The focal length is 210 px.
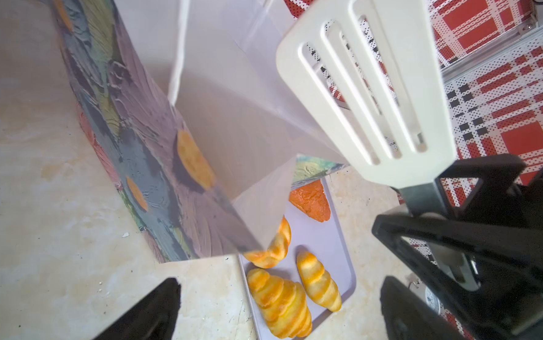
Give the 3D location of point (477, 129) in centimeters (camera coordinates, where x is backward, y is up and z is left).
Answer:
(-60.0, 11.4, -62.6)

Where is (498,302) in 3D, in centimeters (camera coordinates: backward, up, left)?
(-9.9, -6.3, -11.5)

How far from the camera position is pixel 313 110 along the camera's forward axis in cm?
9.5

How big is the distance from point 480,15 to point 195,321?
33.40 inches

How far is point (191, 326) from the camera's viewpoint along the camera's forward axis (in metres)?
0.294

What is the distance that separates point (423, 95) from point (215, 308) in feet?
1.176

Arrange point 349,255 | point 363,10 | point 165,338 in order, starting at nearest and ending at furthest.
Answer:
1. point 363,10
2. point 165,338
3. point 349,255

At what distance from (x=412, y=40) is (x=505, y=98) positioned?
79.8cm

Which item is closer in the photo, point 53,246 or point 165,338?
point 165,338

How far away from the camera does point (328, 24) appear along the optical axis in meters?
0.077

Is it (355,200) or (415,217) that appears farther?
(355,200)

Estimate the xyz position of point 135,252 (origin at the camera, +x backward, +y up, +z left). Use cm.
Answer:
(-28.5, -10.3, 18.2)

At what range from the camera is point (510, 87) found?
0.546 metres

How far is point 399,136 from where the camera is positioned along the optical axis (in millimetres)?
85

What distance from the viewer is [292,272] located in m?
0.404

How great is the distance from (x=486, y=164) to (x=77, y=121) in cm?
43.9

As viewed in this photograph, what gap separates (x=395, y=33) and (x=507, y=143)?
2.573ft

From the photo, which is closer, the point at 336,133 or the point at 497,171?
the point at 336,133

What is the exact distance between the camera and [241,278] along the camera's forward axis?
35.1cm

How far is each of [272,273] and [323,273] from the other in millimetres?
103

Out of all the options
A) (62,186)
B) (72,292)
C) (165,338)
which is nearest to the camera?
(165,338)

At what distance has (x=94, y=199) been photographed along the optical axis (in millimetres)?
278

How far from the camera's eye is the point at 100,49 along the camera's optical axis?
0.392ft
